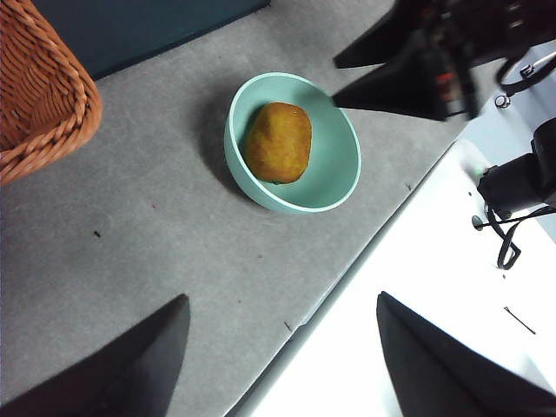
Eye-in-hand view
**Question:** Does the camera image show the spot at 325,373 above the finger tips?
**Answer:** Nope.

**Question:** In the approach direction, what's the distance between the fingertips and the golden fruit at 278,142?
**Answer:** Estimated 210 mm.

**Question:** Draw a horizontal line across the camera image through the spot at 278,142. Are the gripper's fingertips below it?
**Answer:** Yep.

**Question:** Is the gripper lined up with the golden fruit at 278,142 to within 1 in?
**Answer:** yep

